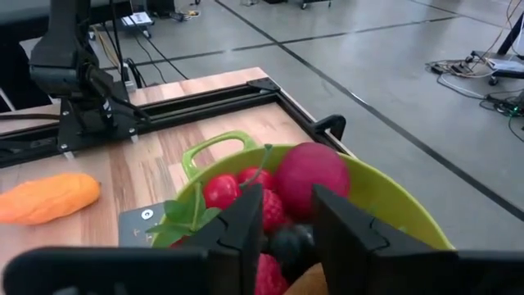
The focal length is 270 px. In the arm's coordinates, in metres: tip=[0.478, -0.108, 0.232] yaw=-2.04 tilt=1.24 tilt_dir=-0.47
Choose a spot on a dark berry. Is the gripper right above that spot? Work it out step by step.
Dark berry: at (288, 244)
Where the gripper would land: (282, 243)
Offset right in the picture ≈ 0.003 m
Offset up in the picture ≈ -0.001 m
Picture right, in the arm's axes = (cos(yaw), sin(yaw)) = (cos(-2.04), sin(-2.04)) = (-0.452, -0.892)
Picture up, in the arm's axes = (-sin(yaw), cos(yaw)) = (0.892, -0.452)
Move = offset right · picture right + offset up · picture up = 0.003 · (-0.452, -0.892) + (-0.001) · (0.892, -0.452) = (-0.002, -0.002) m
Goal = tip + move = (0.478, -0.108) + (-0.002, -0.002) = (0.476, -0.110) m
Length of the move = √((-0.002)² + (-0.002)²) = 0.003 m
Lined up (within 0.02 m)? 0.003 < 0.02, so yes
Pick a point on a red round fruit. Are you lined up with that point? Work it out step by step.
Red round fruit: at (309, 177)
Where the gripper would land: (282, 243)
Offset right in the picture ≈ 0.016 m
Offset up in the picture ≈ 0.034 m
Picture right, in the arm's axes = (cos(yaw), sin(yaw)) = (cos(-2.04), sin(-2.04)) = (-0.452, -0.892)
Picture up, in the arm's axes = (-sin(yaw), cos(yaw)) = (0.892, -0.452)
Move = offset right · picture right + offset up · picture up = 0.016 · (-0.452, -0.892) + 0.034 · (0.892, -0.452) = (0.023, -0.030) m
Goal = tip + move = (0.478, -0.108) + (0.023, -0.030) = (0.501, -0.138) m
Length of the move = √(0.023² + (-0.030)²) = 0.038 m
Lined up (within 0.02 m)? 0.038 ≥ 0.02, so no
